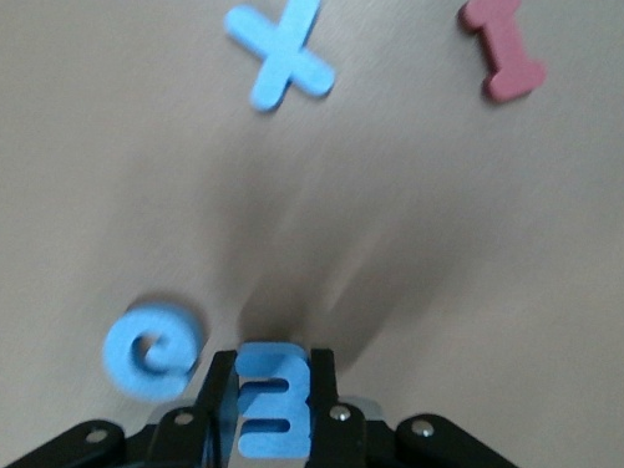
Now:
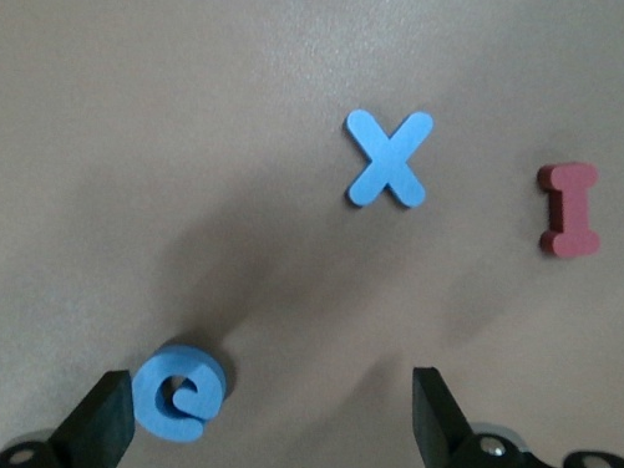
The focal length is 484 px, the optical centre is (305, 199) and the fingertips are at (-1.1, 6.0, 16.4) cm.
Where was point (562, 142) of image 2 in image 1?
out of view
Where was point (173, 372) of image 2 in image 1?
[137, 331]
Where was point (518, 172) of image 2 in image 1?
[436, 20]
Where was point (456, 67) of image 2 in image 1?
out of view
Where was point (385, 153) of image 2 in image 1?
[278, 44]
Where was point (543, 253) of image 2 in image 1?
[488, 102]
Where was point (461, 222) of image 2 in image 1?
[387, 94]
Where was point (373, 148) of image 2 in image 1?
[263, 43]
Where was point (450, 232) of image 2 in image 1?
[377, 109]
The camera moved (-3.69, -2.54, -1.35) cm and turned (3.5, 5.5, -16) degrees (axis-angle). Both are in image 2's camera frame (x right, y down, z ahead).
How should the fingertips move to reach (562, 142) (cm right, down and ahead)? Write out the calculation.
Match in image 1: out of view, so can't triangulate
Depth ≈ 16.9 cm
Right of the camera = (x − centre x) × depth / focal length = (562 − 305) × 16.9 / 484 = 9.0 cm
Down from the camera = (y − centre y) × depth / focal length = (142 − 199) × 16.9 / 484 = -2.0 cm
Offset = (right, down, depth) − fingertips = (9.0, -2.0, 16.9) − (-1.1, 6.0, 16.4) = (10.1, -8.0, 0.5) cm
Between the fingers? no
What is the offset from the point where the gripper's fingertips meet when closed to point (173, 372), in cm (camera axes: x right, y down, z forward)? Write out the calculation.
Match in image 1: (137, 331)
Lens distortion: small
Without the rotation = (137, 331) rotated by (-3.5, -5.5, 16) degrees = (44, 308)
Shift in x = 44 − 173 = -129 px
Pixels from centre = 44 − 305 = -261 px
Depth = (focal length × move right − pixels from centre × move ahead) / shift = (484 × (-3.69) − (-261) × (-1.35)) / (-129) = (-1785.96 − 352.35) / (-129) = -2138.31 / (-129) = 16.6 cm
Right of the camera = (x − centre x) × depth / focal length = (173 − 305) × 16.6 / 484 = -4.5 cm
Down from the camera = (y − centre y) × depth / focal length = (372 − 199) × 16.6 / 484 = 5.9 cm
Offset = (right, down, depth) − fingertips = (-4.5, 5.9, 16.6) − (-1.1, 6.0, 16.4) = (-3.4, -0.1, 0.2) cm
Between the fingers? maybe
